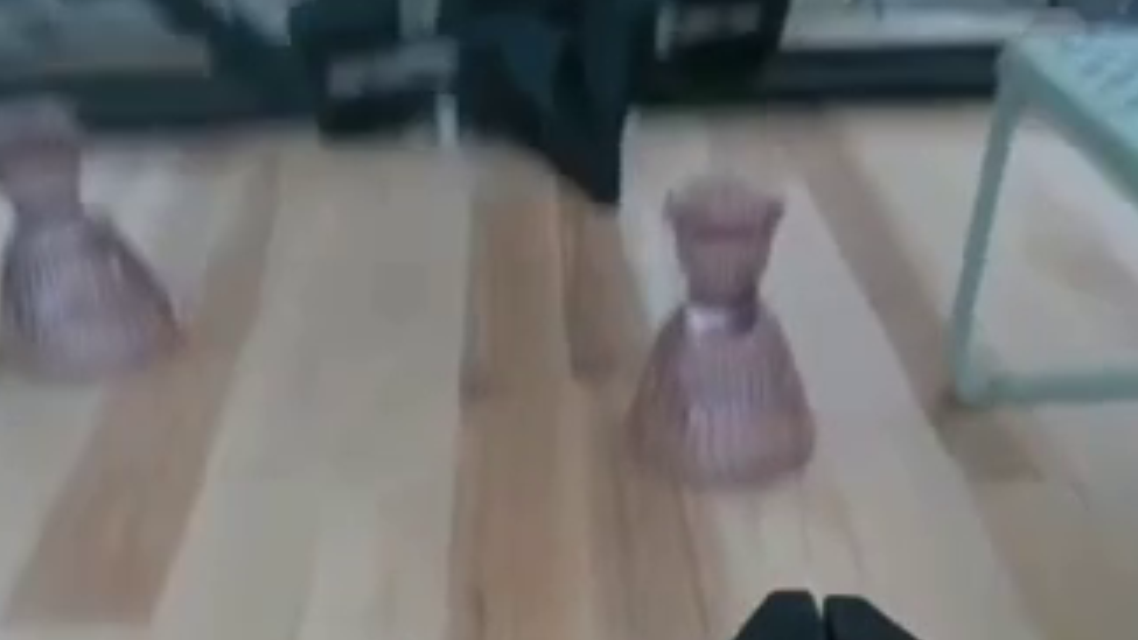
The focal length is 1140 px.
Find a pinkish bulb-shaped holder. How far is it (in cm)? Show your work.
Position in the image: (723, 410)
Opposite edges: (721, 180), (721, 484)
Size in pixels = 484 - 180 = 304 px
Physical size: about 10.2 cm
Depth = focal length * physical size / size in pixels = 1140 * 10.2 / 304 = 38.2 cm
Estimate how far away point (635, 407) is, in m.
0.420
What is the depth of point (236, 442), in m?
0.410
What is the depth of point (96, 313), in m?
0.440
